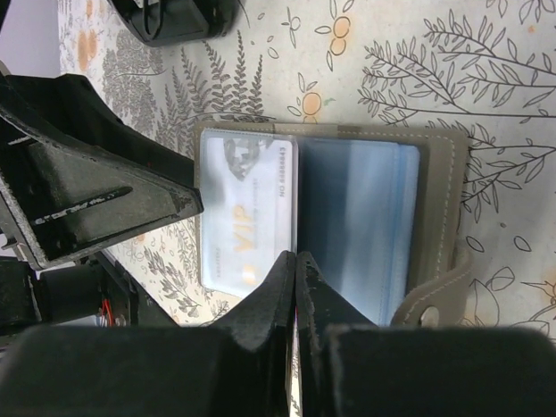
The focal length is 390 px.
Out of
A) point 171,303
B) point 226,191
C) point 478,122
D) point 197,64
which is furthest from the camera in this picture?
point 171,303

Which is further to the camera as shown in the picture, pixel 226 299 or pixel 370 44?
pixel 226 299

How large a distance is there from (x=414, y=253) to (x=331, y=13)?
11.3 centimetres

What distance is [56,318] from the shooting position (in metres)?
0.431

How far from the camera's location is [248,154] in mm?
181

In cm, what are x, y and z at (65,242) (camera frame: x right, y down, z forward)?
(-10.9, 1.8, 20.4)

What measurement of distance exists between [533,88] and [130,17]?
0.274 m

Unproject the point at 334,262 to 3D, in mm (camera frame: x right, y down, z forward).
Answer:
(25, 23, 166)

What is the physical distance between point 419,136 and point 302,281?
0.078 metres

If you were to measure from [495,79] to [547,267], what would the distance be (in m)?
0.063

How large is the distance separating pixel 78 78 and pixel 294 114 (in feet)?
0.501

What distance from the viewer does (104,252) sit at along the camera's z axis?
1.599ft

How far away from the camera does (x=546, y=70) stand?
112mm

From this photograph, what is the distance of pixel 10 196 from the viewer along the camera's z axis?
0.189 meters

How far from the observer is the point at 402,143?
0.472 feet

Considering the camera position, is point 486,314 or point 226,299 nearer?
point 486,314

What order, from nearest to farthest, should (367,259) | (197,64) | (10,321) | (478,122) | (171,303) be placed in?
(478,122) < (367,259) < (197,64) < (171,303) < (10,321)

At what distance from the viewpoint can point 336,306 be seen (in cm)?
8.9

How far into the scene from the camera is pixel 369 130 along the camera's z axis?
0.538ft

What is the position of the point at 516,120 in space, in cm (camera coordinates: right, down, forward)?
(7.7, -2.8, 12.0)

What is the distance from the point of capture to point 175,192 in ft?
0.657

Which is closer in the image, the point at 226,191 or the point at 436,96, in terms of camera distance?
the point at 436,96
